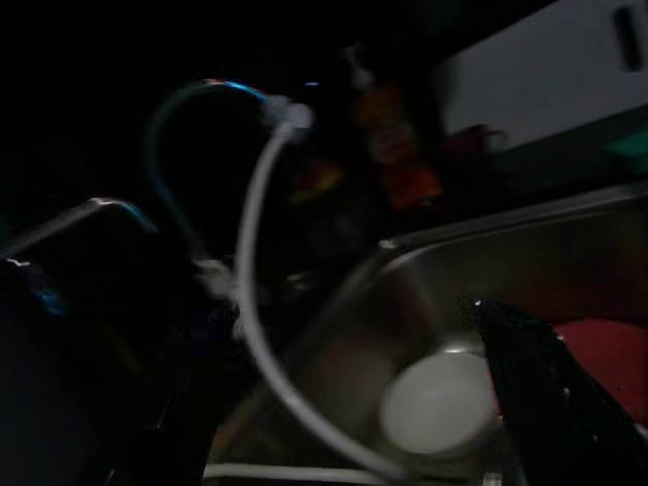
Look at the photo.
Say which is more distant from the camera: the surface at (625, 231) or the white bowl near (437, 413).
the white bowl near (437, 413)
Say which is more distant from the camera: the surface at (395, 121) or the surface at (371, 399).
the surface at (395, 121)
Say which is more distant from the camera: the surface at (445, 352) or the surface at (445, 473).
the surface at (445, 352)
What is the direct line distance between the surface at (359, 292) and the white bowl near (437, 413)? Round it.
0.18 m
